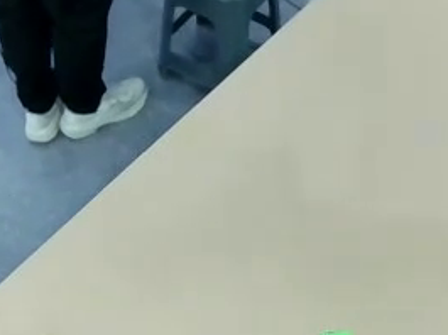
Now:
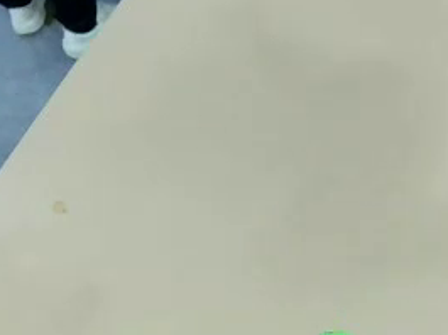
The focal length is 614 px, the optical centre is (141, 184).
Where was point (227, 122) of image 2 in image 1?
[240, 294]
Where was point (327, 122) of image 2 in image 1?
[341, 313]
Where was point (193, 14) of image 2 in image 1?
[227, 173]
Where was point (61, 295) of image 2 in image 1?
out of view
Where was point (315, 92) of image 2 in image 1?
[335, 280]
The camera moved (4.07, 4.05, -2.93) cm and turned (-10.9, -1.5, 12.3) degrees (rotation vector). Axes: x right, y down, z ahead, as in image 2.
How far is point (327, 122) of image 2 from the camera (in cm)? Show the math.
In image 1: (341, 313)
Lens distortion: too large to triangulate
Estimated depth ≈ 71.7 cm
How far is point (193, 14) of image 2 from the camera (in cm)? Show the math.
In image 1: (227, 173)
Lens distortion: too large to triangulate
Estimated depth ≈ 80.6 cm
